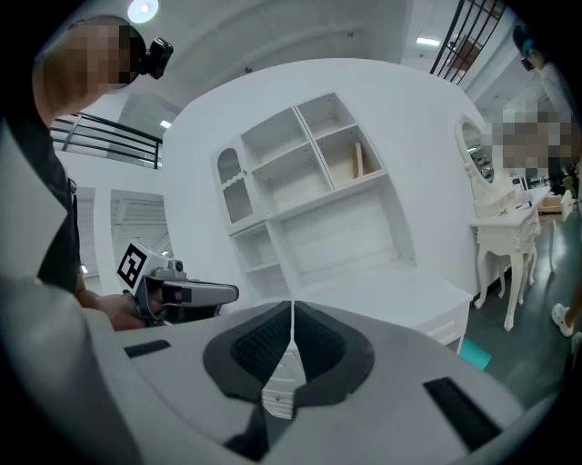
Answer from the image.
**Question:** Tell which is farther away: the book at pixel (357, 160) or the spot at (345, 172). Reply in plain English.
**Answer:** The spot at (345, 172), it's more distant.

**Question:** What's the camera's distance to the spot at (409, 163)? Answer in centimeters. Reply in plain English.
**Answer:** I'd say 71.7 centimetres.

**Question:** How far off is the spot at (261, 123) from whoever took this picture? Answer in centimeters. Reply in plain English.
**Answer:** Estimated at 76.9 centimetres.

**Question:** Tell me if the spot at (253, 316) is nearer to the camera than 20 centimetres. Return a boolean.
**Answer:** True

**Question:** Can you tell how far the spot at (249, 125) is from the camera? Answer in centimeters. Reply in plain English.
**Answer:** Roughly 106.0 centimetres from the viewpoint.

